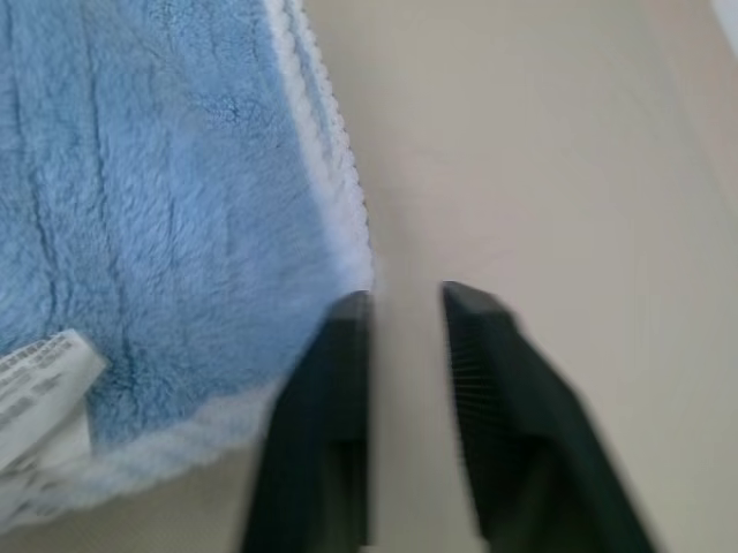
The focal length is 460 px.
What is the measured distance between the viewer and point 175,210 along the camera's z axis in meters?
0.09

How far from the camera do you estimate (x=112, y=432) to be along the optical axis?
77 mm

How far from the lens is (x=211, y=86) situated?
106 mm

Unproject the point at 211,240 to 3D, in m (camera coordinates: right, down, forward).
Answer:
(-0.031, -0.007, 0.094)

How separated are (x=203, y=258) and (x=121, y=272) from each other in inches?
0.60

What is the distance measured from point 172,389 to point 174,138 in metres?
0.05

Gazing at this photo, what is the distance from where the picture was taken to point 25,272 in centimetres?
7.8

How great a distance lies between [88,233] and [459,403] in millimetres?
77

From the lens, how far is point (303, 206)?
107 millimetres

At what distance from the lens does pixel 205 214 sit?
0.310 ft

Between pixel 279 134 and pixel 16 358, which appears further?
pixel 279 134

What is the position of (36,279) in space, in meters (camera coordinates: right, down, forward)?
(-0.057, 0.001, 0.079)

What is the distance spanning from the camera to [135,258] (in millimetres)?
87

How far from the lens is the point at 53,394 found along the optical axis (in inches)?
2.87

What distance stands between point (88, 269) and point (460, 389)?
72 mm

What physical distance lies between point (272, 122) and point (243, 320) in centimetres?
5.1

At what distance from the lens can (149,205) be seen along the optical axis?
90 millimetres

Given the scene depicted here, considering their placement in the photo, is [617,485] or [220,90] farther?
[220,90]

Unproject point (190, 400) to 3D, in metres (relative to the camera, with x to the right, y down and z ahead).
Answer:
(-0.032, 0.023, 0.084)

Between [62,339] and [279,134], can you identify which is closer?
[62,339]
